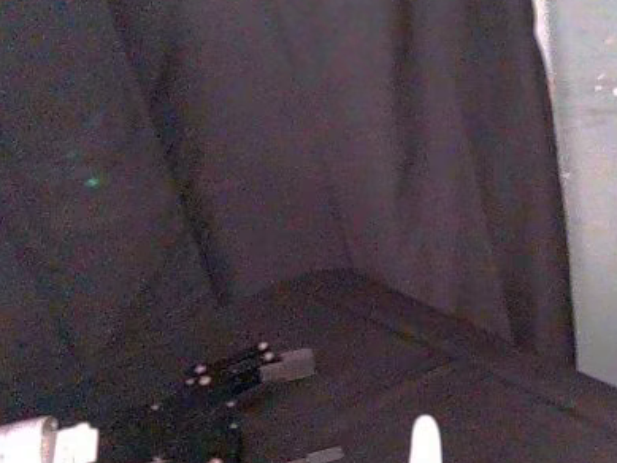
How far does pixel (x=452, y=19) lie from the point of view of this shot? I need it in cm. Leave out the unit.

78.6

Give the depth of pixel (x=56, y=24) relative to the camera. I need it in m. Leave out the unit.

0.695

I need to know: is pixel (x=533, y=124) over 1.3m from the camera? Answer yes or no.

No

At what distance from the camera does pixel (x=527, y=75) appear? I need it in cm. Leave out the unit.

78.2

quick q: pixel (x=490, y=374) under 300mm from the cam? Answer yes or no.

No

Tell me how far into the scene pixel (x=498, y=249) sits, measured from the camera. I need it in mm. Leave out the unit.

873

